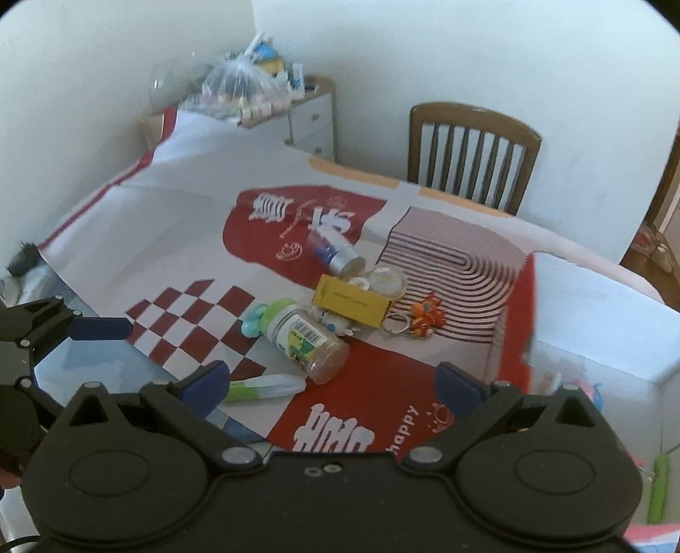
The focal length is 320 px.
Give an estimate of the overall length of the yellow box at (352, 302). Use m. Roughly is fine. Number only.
0.07
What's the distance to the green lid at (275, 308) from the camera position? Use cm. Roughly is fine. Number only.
29
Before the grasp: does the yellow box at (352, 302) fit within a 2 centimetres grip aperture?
no
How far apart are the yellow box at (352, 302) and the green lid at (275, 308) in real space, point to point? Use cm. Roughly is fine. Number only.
7
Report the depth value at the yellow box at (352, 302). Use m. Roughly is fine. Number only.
0.30
